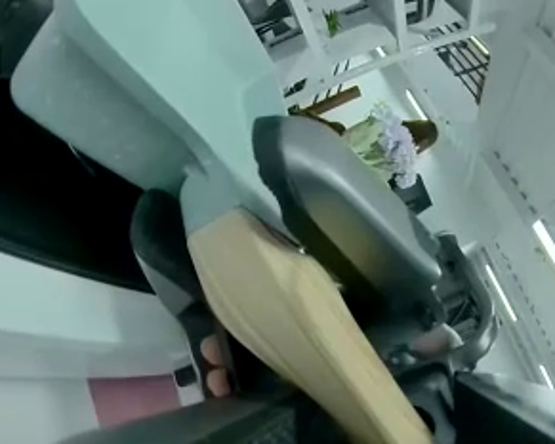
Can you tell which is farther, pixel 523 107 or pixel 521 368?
pixel 521 368

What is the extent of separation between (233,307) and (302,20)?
1301 mm

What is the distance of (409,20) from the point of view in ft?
4.13

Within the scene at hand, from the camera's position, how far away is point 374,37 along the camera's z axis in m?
1.59

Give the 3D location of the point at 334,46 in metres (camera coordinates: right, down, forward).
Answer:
(0.278, -1.090, 1.650)

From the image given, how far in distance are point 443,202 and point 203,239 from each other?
5.00 metres

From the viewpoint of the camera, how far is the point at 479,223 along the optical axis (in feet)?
12.86

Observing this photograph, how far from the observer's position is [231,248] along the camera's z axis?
0.308ft

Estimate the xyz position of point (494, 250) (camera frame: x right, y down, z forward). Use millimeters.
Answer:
(3741, 493, 4046)

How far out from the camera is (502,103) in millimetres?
2391

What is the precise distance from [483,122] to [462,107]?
120.3 cm

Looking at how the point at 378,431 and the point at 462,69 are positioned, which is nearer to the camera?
the point at 378,431

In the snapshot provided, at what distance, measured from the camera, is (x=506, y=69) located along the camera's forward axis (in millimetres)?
1997

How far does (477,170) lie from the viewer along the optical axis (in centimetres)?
361.0

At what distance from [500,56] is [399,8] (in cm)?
175.5

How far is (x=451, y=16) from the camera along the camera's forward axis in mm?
1293

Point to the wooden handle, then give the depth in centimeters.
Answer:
(334,378), 7.5 centimeters
